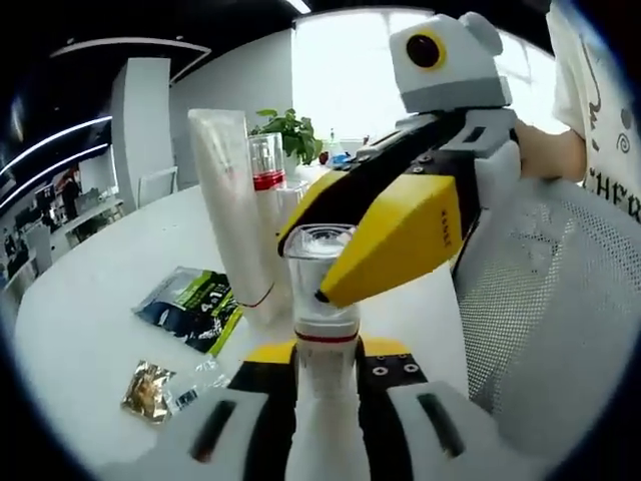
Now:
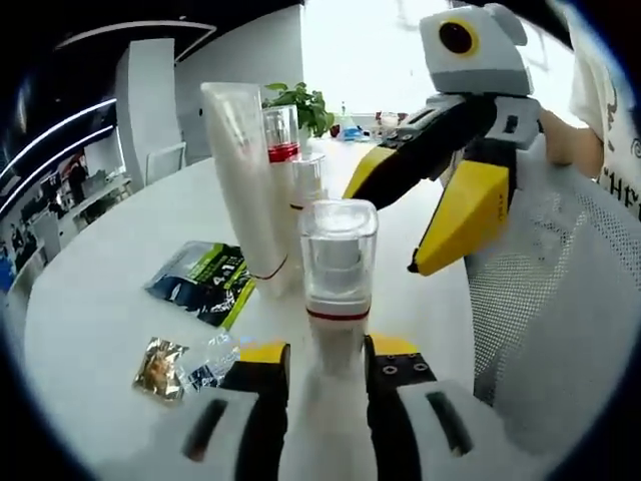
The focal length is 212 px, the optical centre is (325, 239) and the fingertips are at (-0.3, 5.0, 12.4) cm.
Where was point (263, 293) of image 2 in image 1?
[251, 320]
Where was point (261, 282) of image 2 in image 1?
[249, 309]
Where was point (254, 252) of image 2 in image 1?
[241, 277]
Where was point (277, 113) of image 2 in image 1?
[263, 141]
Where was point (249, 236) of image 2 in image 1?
[234, 263]
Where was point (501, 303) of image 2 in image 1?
[492, 319]
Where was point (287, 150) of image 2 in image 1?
[272, 178]
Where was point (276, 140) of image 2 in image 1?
[261, 168]
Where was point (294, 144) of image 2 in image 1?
[279, 172]
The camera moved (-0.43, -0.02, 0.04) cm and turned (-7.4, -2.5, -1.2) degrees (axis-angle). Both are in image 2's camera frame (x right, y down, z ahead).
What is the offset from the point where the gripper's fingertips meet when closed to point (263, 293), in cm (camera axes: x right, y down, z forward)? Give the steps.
In image 1: (251, 320)
Lens distortion: small
Without the rotation = (251, 320) rotated by (7.4, 2.5, 1.2) degrees = (263, 288)
Disparity in y = 288 - 293 = -5 px, too small to triangulate
Depth by eye ≈ 19.0 cm
Right of the camera ≈ -5.8 cm
Down from the camera ≈ 5.0 cm
From the fingertips = (right, down, depth) - fingertips = (-5.8, 5.0, 19.0) - (-0.3, 5.0, 12.4) = (-5.5, 0.0, 6.6) cm
If I closed now, would that point be between the fingertips? no
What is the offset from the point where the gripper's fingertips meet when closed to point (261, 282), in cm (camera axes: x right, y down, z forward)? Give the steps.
In image 1: (249, 309)
Lens distortion: small
Without the rotation = (249, 309) rotated by (7.4, 2.5, 1.2) degrees = (260, 278)
Disparity in y = 278 - 282 = -4 px, too small to triangulate
Depth by eye ≈ 17.8 cm
Right of the camera ≈ -5.6 cm
Down from the camera ≈ 3.7 cm
From the fingertips = (right, down, depth) - fingertips = (-5.6, 3.7, 17.8) - (-0.3, 5.0, 12.4) = (-5.3, -1.3, 5.4) cm
If I closed now, would that point be between the fingertips? no
